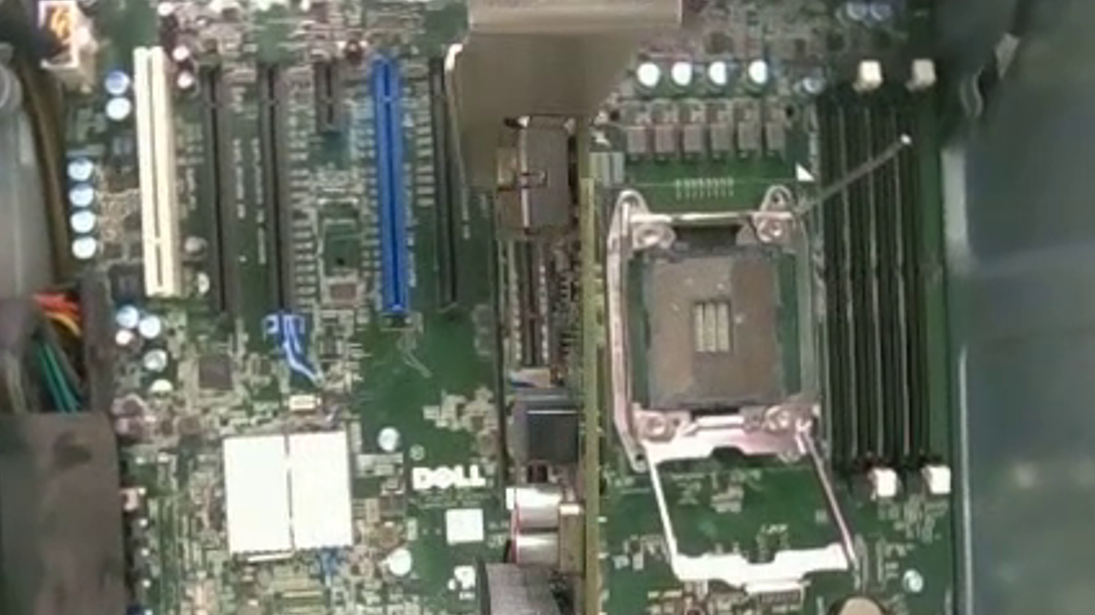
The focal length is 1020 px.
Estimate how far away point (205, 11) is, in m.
0.364
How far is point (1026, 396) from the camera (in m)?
0.340
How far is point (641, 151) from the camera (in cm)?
37.2
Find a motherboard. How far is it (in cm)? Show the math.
Position in the image: (349, 334)
Opposite edges: (112, 339), (942, 286)
Span in pixels = √((942 − 112)² + (339 − 286)²) = 832 px
True span ≈ 30.4 cm
Depth = focal length × true span / span in pixels = 1020 × 30.4 / 832 = 37.3 cm
